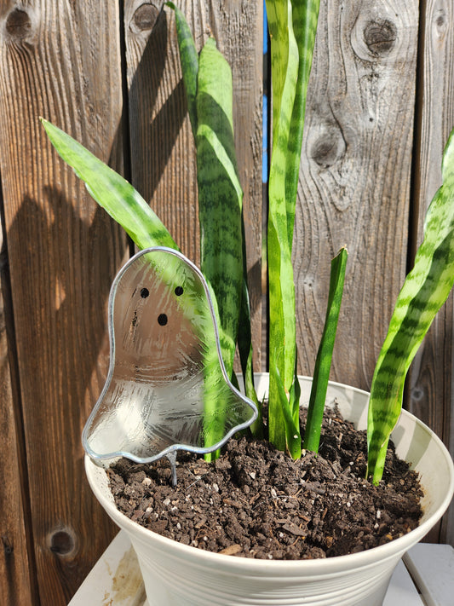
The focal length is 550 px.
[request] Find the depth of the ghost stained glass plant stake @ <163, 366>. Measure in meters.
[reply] Looks like 0.406 m.
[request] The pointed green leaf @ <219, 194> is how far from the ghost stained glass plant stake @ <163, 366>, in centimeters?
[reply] I'd say 14.1 cm.
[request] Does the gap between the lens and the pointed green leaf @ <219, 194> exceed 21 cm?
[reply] Yes.
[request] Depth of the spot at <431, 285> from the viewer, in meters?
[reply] Roughly 0.374 m from the viewpoint.
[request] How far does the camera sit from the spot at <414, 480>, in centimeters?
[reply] I'd estimate 41.7 cm.
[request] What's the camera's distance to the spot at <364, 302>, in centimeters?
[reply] It's about 58.6 cm away.
